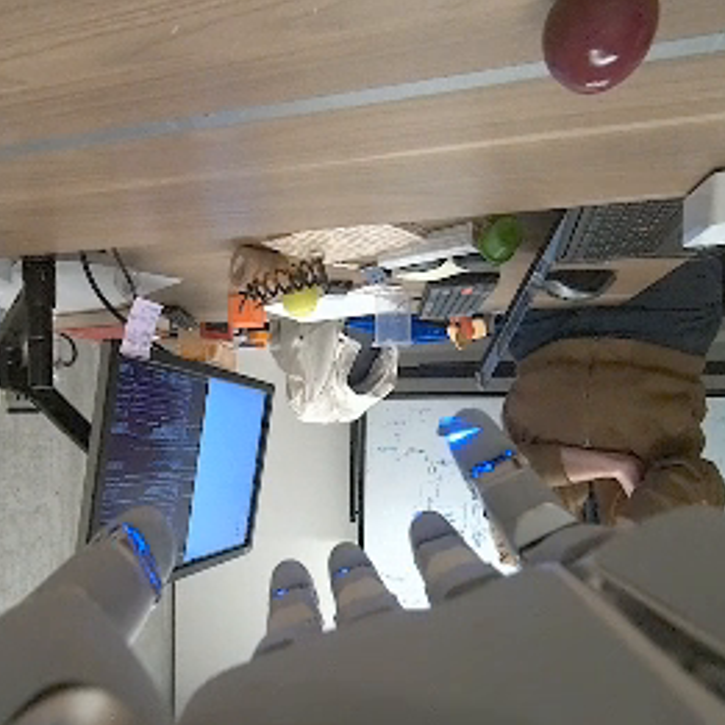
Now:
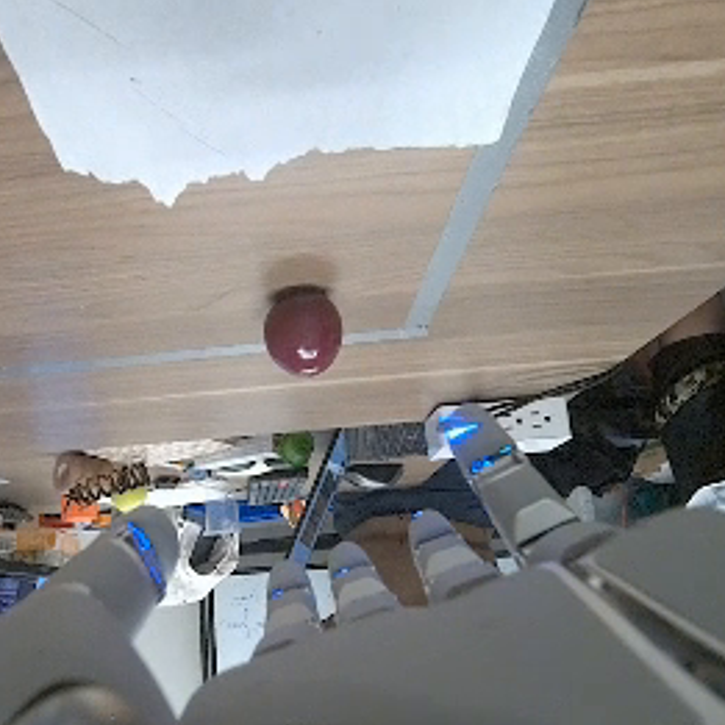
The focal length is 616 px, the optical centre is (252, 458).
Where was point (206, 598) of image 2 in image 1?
[359, 420]
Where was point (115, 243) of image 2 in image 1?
out of view
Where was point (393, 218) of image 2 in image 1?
out of view
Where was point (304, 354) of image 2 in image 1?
[597, 58]
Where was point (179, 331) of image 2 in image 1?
[421, 49]
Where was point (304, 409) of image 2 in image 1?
[534, 177]
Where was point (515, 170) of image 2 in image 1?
out of view
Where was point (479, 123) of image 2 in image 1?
out of view
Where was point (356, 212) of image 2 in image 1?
out of view
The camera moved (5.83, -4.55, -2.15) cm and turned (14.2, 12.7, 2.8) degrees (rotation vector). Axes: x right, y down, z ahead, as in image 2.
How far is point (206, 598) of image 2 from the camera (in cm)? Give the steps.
In image 1: (359, 420)
Lens distortion: small, but non-square pixels can throw off triangulation
Depth ≈ 220.6 cm
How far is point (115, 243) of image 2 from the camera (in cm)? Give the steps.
In image 1: out of view, so can't triangulate
Depth ≈ 34.4 cm
